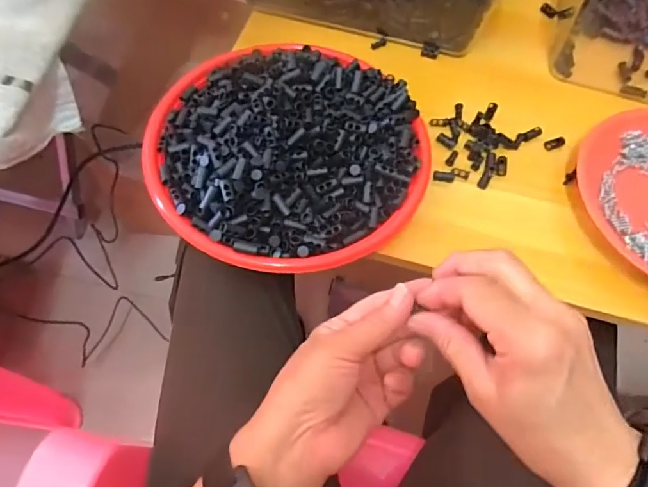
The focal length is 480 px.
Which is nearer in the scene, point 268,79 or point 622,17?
point 268,79

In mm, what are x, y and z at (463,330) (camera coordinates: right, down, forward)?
(80, 50, 276)

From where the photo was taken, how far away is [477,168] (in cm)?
44.3

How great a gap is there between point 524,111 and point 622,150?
0.10 meters

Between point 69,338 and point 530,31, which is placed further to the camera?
point 69,338

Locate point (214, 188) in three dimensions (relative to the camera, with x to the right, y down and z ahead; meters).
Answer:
(-0.084, -0.042, 0.369)

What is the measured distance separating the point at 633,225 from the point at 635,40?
9.30 inches

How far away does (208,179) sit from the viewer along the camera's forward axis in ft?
1.25

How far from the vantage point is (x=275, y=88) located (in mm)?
409

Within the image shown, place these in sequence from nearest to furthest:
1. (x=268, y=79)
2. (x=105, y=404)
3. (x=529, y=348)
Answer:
1. (x=529, y=348)
2. (x=268, y=79)
3. (x=105, y=404)

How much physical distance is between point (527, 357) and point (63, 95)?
0.51 metres

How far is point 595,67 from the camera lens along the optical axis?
50.8 cm

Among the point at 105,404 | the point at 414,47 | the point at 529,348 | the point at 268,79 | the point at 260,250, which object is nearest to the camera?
the point at 529,348

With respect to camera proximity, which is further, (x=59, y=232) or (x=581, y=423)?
(x=59, y=232)

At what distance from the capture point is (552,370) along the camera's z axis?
22.9cm

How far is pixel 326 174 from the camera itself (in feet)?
1.32

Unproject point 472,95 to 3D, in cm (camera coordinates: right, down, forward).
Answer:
(15.0, -15.0, 48.6)

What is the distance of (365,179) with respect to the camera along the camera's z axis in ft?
1.31

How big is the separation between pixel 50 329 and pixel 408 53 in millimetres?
802

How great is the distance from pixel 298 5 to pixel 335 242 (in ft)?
0.95

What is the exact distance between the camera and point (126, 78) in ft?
2.93

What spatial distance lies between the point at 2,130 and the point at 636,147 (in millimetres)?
594

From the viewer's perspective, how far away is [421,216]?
0.42 m
